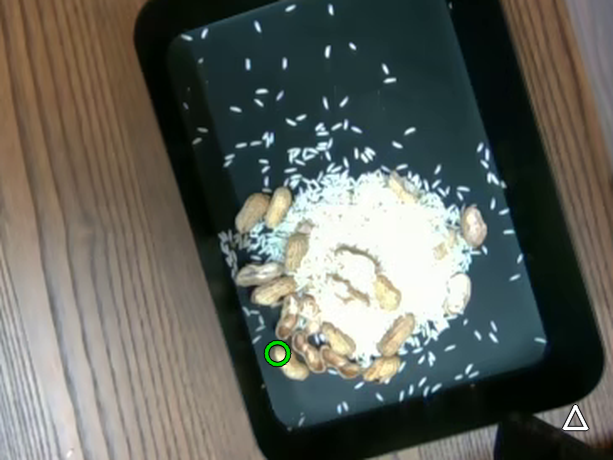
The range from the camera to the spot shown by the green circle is 32.1 cm.
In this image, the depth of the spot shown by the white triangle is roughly 34.0 cm.
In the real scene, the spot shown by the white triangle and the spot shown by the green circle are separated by 17.9 cm, point to point.
